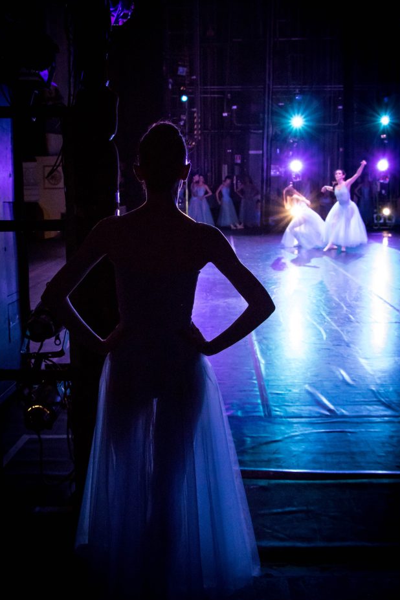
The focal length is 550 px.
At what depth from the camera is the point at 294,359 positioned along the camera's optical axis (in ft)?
17.3

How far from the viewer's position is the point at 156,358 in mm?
1805

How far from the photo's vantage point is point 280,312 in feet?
23.0

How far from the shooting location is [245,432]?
3.74m

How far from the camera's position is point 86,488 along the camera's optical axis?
206 centimetres

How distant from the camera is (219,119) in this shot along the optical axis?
65.1 ft

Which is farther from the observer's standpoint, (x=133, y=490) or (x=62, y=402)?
(x=62, y=402)

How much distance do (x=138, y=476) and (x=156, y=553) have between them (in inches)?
10.1

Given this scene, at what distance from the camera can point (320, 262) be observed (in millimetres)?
10851

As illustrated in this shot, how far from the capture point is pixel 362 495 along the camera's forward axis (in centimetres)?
295

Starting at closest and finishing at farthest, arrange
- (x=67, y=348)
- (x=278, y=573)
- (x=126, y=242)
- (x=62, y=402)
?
(x=126, y=242)
(x=278, y=573)
(x=62, y=402)
(x=67, y=348)

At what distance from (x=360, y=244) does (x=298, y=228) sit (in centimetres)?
207

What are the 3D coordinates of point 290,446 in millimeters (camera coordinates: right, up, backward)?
(569, -926, -3510)

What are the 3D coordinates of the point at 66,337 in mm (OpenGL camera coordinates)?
(-867, -245, -3602)

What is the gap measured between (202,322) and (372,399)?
2551 mm

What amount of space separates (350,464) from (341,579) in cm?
105

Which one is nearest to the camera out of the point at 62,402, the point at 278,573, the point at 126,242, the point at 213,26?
the point at 126,242

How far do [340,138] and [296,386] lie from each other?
1764cm

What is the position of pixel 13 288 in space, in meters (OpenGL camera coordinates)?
(-1.44, 0.09, -4.25)

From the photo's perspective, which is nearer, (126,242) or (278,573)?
(126,242)

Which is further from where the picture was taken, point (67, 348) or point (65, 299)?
point (67, 348)

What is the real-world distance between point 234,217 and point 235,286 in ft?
56.6

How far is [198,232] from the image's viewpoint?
5.55 feet
